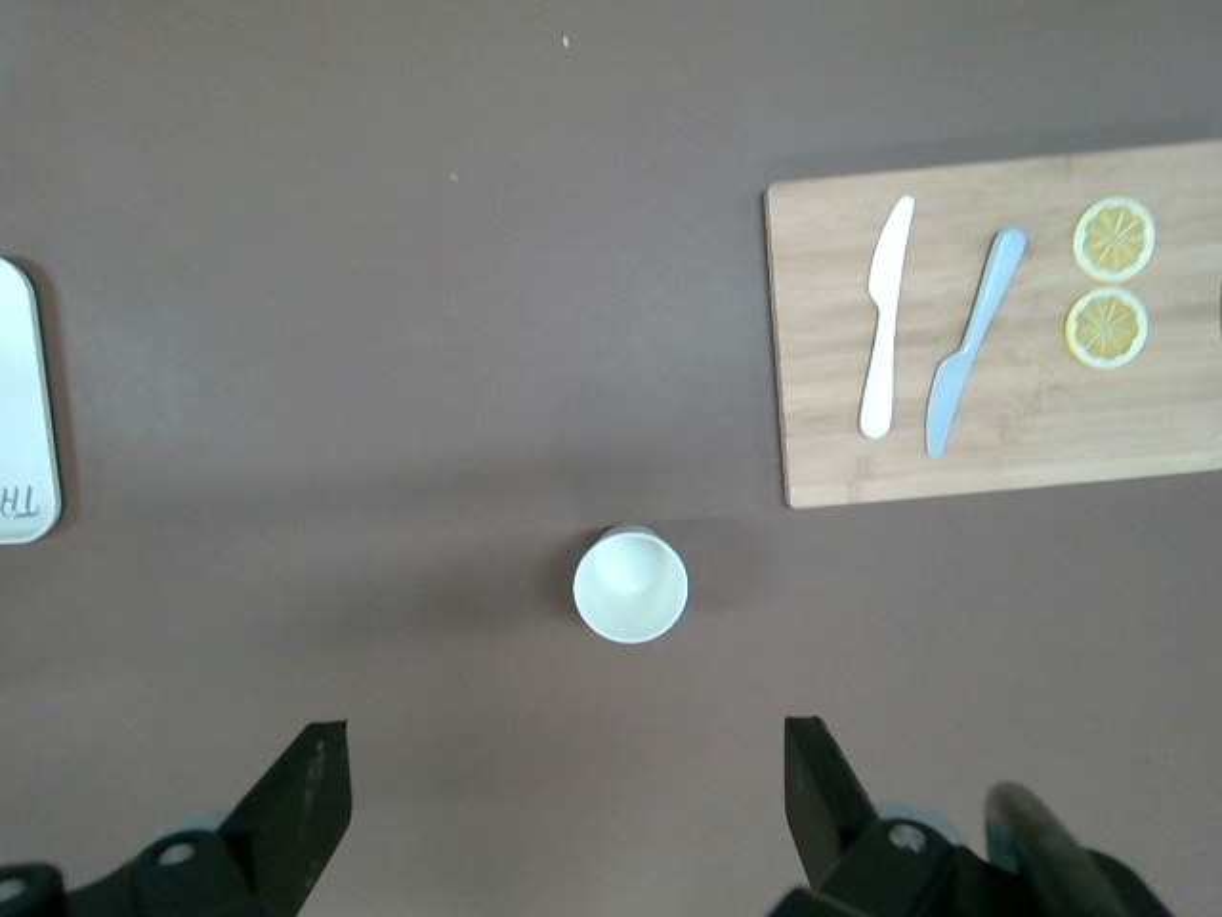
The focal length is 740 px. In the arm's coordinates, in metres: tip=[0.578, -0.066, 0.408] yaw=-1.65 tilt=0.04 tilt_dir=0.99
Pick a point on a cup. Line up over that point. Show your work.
Cup: pixel (631, 581)
Where the gripper would land: (615, 487)
Offset right in the image ≈ 0.012 m
Offset up in the image ≈ -0.070 m
Image right, in the arm's axes = (cos(yaw), sin(yaw)) = (cos(-1.65), sin(-1.65)) = (-0.079, -0.997)
Image up, in the arm's axes = (-sin(yaw), cos(yaw)) = (0.997, -0.079)
Move = offset right * image right + offset up * image up = 0.012 * (-0.079, -0.997) + (-0.070) * (0.997, -0.079) = (-0.071, -0.006) m
Goal = tip + move = (0.578, -0.066) + (-0.071, -0.006) = (0.507, -0.072) m
Length of the move = sqrt((-0.071)^2 + (-0.006)^2) = 0.071 m
Lined up already (within 0.02 m)? 0.071 >= 0.02, so no
